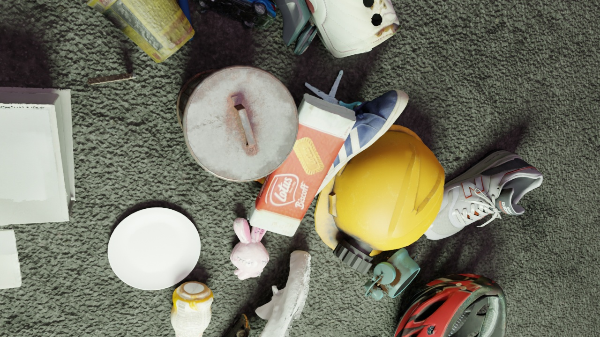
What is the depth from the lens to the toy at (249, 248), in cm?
69.7
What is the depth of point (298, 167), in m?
0.598
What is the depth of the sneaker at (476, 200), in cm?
78.2
